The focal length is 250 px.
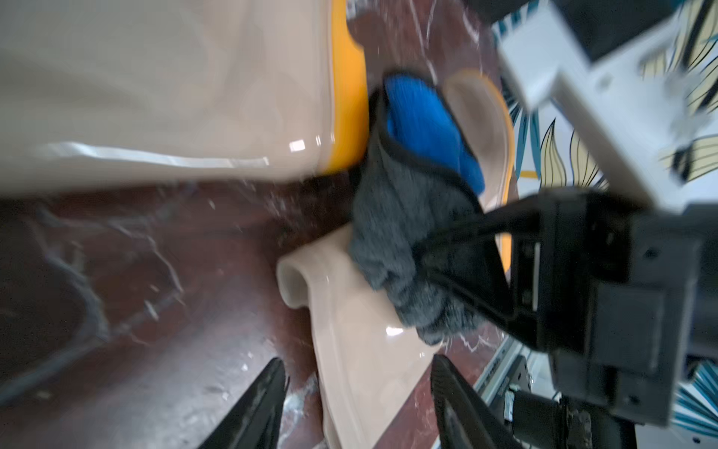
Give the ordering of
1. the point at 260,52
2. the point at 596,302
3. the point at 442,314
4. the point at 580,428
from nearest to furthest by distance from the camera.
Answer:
the point at 596,302, the point at 260,52, the point at 442,314, the point at 580,428

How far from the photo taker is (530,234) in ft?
0.364

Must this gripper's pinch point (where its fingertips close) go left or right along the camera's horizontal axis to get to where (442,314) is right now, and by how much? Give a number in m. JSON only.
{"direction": "right", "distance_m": 0.053}

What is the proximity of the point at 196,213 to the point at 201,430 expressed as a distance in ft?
0.359

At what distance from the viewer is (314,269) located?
0.142m

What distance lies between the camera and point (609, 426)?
0.934ft

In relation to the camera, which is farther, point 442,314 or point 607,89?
point 442,314

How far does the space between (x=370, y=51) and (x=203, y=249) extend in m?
0.240

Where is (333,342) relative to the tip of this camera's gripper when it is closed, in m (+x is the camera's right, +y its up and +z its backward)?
(-0.015, -0.017, -0.057)

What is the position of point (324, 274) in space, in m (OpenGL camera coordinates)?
(-0.019, -0.028, -0.144)

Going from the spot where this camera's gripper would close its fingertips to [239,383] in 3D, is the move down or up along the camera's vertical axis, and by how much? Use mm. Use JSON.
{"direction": "down", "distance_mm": 38}

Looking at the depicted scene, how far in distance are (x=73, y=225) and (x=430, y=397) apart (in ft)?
1.031

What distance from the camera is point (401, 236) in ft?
0.465

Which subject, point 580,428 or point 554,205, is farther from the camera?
point 580,428

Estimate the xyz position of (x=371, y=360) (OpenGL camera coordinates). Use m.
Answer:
(0.010, -0.091, -0.179)

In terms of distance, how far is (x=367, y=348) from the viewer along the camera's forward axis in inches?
6.87

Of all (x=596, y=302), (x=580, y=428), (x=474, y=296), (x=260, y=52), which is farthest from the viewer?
(x=580, y=428)

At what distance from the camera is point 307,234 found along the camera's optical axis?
19.0cm

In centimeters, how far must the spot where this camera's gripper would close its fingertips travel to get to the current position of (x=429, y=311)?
7.4

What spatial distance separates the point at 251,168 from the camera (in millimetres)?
131

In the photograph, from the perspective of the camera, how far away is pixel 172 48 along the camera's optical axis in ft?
0.331

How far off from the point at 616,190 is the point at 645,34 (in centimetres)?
5.2

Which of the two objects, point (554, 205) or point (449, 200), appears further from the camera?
point (449, 200)

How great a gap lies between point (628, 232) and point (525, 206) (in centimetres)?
3.6

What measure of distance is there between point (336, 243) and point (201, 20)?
116 mm

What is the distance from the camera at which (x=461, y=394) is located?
0.236 ft

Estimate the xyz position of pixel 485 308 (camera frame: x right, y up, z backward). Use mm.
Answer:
(68, -42, -133)
